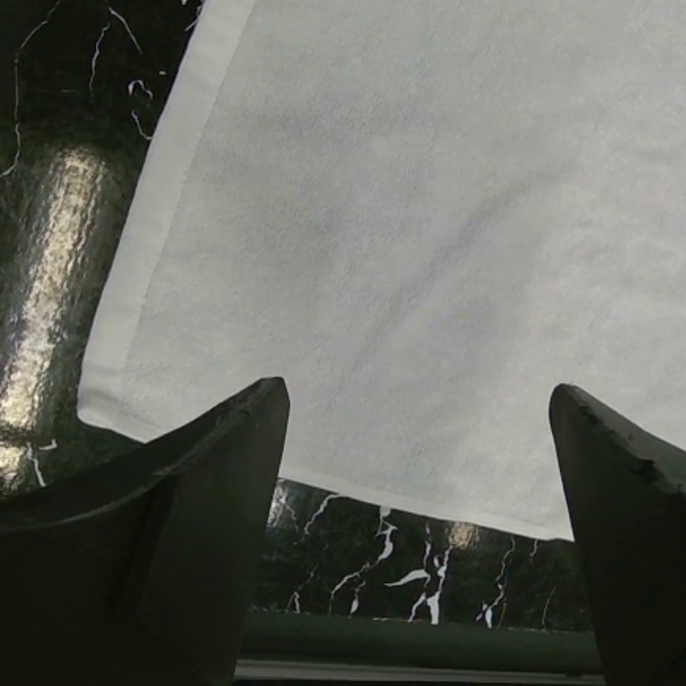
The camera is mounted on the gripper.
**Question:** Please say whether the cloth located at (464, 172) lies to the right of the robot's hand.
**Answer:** yes

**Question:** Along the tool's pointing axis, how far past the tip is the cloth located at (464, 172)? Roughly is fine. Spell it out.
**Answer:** six inches

